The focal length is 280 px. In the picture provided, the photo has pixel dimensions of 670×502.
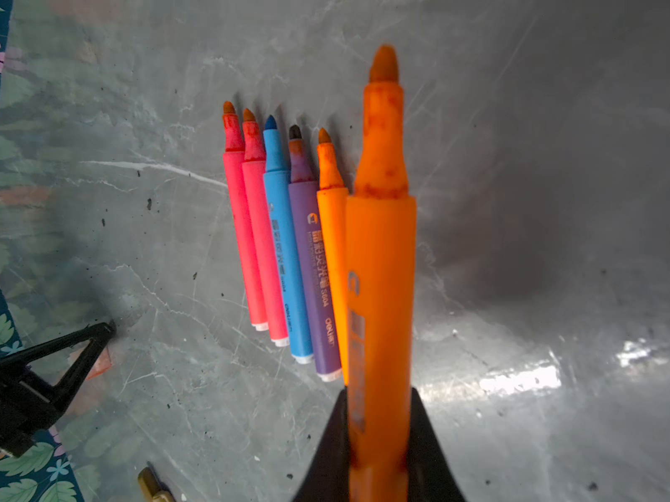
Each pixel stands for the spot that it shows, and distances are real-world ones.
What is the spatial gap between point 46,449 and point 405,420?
0.942 metres

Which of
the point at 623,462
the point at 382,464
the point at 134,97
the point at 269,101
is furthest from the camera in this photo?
the point at 134,97

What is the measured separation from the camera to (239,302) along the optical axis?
0.209 metres

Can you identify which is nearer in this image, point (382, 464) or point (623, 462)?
point (382, 464)

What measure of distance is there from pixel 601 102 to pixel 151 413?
1.440 feet

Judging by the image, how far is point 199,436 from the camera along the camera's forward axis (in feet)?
0.945

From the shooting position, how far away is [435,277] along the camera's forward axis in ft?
0.391

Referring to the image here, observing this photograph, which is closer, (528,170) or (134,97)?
(528,170)

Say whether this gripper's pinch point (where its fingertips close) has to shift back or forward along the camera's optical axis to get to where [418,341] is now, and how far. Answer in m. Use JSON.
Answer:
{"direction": "forward", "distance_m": 0.035}

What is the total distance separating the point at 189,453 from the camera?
0.308m

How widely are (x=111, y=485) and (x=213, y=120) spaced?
1.891 ft

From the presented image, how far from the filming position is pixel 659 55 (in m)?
0.066

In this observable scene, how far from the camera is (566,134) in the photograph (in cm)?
8.3

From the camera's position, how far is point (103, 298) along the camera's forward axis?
0.356m

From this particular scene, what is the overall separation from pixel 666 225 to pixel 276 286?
16.2 centimetres

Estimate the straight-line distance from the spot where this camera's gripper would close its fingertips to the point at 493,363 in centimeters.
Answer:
5.6

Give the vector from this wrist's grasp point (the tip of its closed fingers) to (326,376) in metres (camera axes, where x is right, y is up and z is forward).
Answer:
(-0.016, -0.013, 0.056)

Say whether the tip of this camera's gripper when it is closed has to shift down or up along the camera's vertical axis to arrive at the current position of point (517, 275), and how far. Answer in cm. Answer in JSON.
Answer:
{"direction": "up", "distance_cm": 3.9}

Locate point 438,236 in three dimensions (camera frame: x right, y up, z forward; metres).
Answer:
(0.045, 0.006, 0.115)

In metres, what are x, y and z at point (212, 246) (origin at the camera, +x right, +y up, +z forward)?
(-0.084, 0.004, 0.213)

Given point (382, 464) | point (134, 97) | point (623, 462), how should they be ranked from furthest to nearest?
point (134, 97), point (623, 462), point (382, 464)

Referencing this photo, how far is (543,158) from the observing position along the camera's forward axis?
88 mm

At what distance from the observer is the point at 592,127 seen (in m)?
0.078

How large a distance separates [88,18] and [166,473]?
420 mm

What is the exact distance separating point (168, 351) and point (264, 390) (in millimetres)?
127

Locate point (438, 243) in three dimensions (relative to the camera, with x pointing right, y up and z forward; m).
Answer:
(0.045, 0.003, 0.116)

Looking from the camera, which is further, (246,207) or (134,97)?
(134,97)
